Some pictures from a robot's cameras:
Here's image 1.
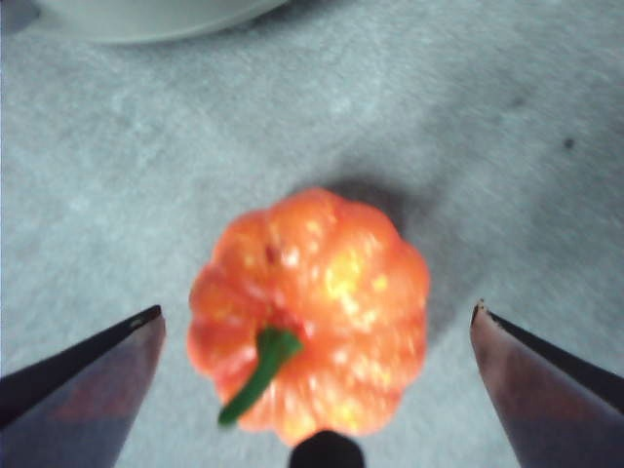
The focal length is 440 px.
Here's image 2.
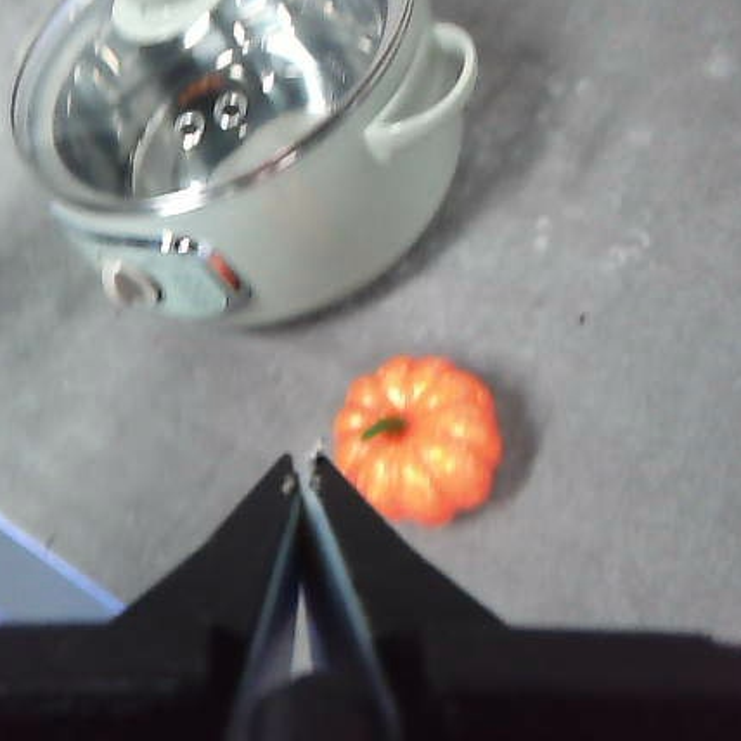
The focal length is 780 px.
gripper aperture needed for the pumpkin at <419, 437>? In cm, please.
Close to 8.0cm.

